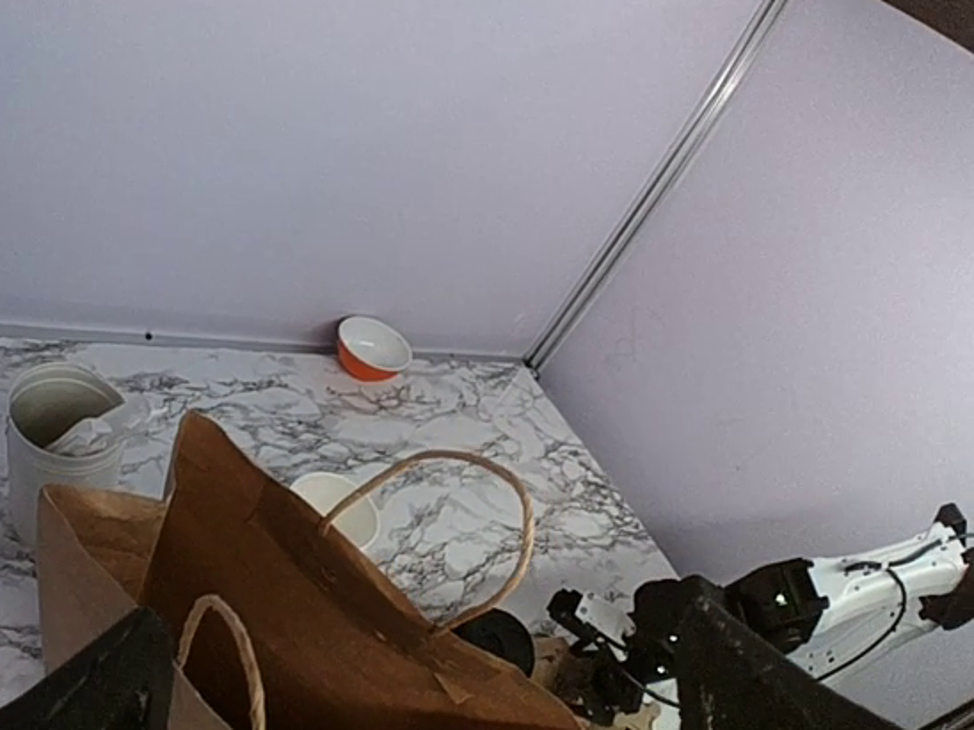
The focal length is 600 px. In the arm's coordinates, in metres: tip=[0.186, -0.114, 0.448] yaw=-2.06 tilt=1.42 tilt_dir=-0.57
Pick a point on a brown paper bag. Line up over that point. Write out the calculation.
Brown paper bag: pixel (363, 675)
Spot straight below the gripper: below the image
Error right in the image ≈ 0.076 m
Error up in the image ≈ 0.091 m
Image right, in the arm's axes = (cos(yaw), sin(yaw)) = (cos(-2.06), sin(-2.06)) = (-0.470, -0.883)
Image up, in the arm's axes = (-sin(yaw), cos(yaw)) = (0.883, -0.470)
Move = error right * image right + error up * image up = 0.076 * (-0.470, -0.883) + 0.091 * (0.883, -0.470) = (0.045, -0.110) m
New position = tip + move = (0.186, -0.114) + (0.045, -0.110) = (0.231, -0.224) m
Length of the move = sqrt(0.045^2 + (-0.110)^2) = 0.119 m
Lined up before moving (within 0.02 m)? 0.119 >= 0.02, so no
